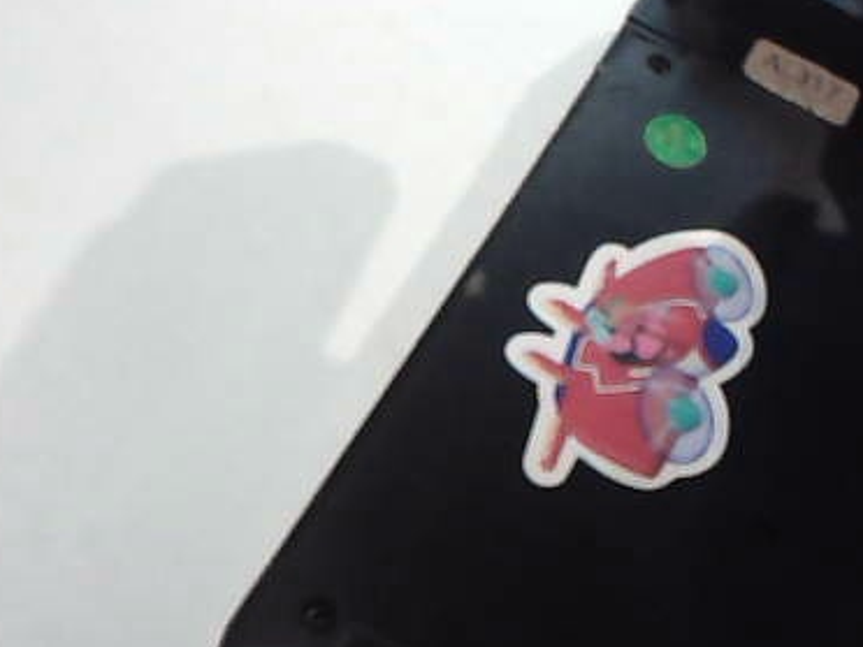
Find the red-and-white sticker. Give the pixel, then the depth in centimeters.
(627, 360), 15.0 cm
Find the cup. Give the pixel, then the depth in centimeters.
Not visible
